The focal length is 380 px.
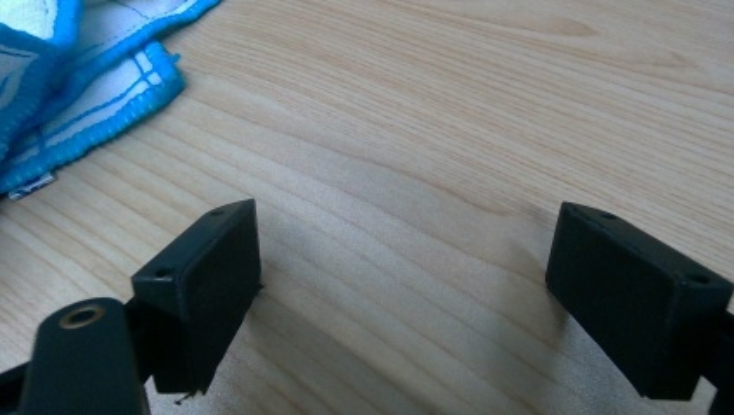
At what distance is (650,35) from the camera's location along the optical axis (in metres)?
0.15

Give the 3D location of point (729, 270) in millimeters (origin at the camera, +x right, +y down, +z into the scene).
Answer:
(100, 17, 103)

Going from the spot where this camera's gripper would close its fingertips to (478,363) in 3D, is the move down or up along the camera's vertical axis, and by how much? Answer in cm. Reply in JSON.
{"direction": "down", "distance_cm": 3.2}

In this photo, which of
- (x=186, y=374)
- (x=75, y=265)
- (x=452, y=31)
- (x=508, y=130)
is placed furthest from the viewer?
(x=452, y=31)

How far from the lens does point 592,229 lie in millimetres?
76

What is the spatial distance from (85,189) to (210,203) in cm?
4.1

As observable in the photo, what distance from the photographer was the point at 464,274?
10.3 cm

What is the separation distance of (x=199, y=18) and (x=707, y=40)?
0.20 m

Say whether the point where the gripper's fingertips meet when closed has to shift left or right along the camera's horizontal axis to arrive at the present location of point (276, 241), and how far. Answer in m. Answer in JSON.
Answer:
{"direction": "left", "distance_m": 0.035}

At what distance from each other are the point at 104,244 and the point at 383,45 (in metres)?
0.12

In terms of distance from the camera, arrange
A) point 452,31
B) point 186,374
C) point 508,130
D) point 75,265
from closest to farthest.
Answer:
point 186,374 < point 75,265 < point 508,130 < point 452,31

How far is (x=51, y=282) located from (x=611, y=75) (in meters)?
0.19

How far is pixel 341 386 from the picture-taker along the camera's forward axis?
0.296 ft

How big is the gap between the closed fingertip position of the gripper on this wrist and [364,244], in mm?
12

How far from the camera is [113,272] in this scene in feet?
0.34

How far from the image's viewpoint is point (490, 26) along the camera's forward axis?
5.91 inches

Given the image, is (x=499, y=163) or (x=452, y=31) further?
(x=452, y=31)

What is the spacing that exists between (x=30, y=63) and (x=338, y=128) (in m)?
0.10

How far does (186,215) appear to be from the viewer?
112mm

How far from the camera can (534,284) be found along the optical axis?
0.332ft

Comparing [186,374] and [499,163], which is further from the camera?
[499,163]

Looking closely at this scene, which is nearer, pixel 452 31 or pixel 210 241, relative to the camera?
pixel 210 241

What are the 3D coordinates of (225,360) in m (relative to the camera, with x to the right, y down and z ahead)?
(-0.035, 0.038, 0.093)

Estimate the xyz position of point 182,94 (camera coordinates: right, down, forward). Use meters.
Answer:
(-0.066, -0.041, 0.135)

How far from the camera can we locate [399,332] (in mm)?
96

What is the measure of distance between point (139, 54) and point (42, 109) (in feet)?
0.12

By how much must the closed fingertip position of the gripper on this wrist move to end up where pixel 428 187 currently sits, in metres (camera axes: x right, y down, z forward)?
(0.010, -0.013, 0.003)
